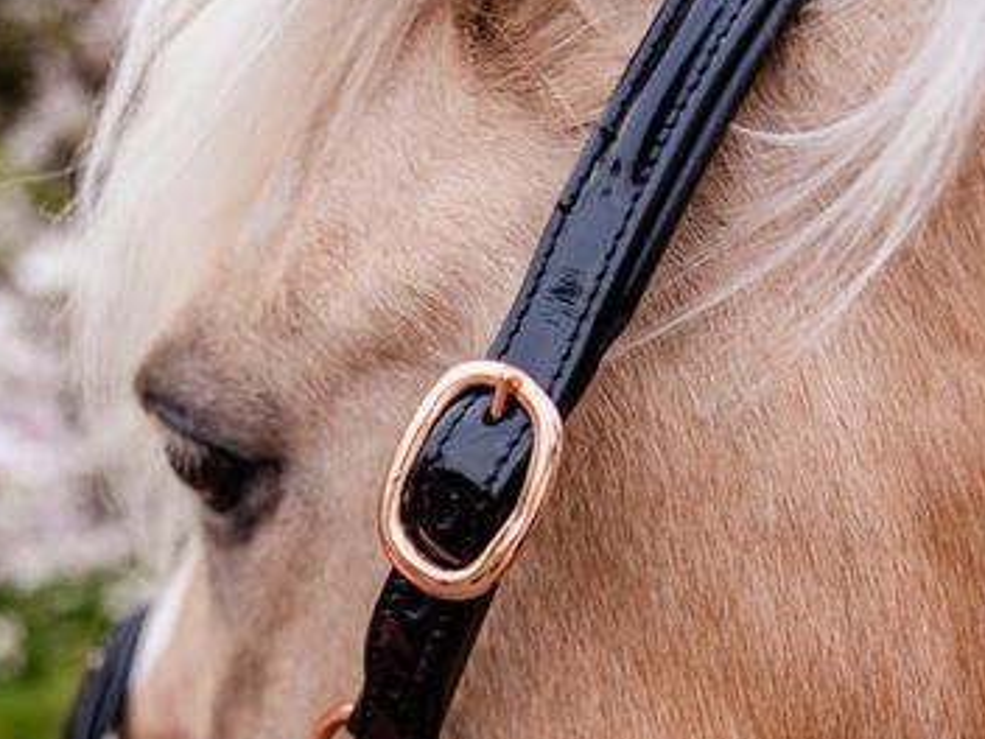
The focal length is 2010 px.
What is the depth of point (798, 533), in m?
0.429
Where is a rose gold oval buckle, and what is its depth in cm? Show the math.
Pixel: (524, 499)
Edge pixels: (429, 594), (513, 365)
Span in pixels = sqrt((513 - 429)^2 + (594 - 365)^2) = 244 px
Actual span ≈ 5.3 cm
Depth = focal length * actual span / span in pixels = 2010 * 5.3 / 244 = 43.7 cm
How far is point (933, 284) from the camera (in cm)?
41.4
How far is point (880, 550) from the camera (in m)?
0.421
